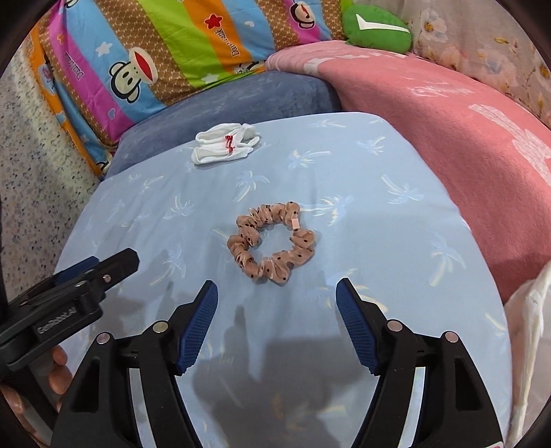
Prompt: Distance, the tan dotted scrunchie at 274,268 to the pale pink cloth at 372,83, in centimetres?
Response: 45.2

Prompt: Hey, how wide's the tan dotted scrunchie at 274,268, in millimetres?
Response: 58

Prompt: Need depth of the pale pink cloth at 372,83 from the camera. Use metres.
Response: 0.348

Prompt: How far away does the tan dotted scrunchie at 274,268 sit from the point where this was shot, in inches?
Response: 6.1

